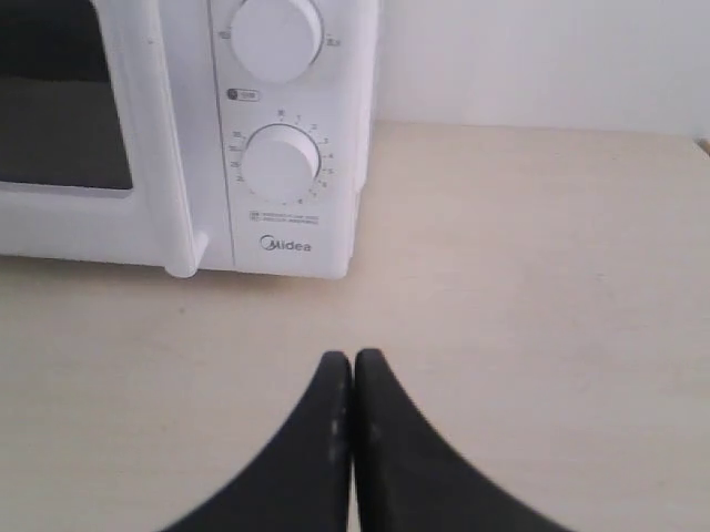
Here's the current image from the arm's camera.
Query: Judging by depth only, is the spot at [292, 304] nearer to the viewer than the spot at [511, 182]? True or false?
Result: True.
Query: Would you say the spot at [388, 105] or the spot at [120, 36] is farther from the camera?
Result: The spot at [388, 105].
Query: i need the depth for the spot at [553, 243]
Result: 48 centimeters.
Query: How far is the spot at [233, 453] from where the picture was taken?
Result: 30 centimeters.
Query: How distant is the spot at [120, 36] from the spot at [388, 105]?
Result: 44 centimeters.
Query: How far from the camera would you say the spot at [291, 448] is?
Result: 8 centimeters.
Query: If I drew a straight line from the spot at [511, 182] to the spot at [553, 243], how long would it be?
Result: 11 centimeters.
